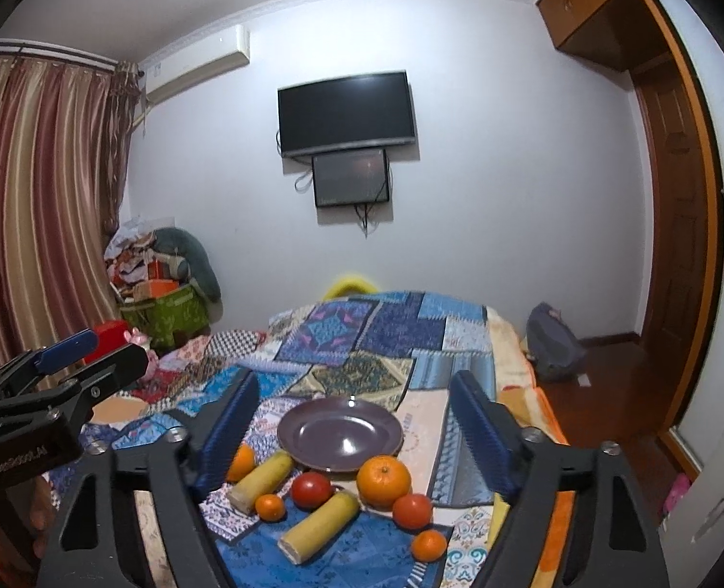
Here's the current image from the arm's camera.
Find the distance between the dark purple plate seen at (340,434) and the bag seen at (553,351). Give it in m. 1.423m
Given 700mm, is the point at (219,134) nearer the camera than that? no
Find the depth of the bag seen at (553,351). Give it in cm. 136.1cm
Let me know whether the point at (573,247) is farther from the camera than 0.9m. yes
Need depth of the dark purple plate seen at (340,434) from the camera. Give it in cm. 43.7cm
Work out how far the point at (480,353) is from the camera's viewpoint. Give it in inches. 25.1in
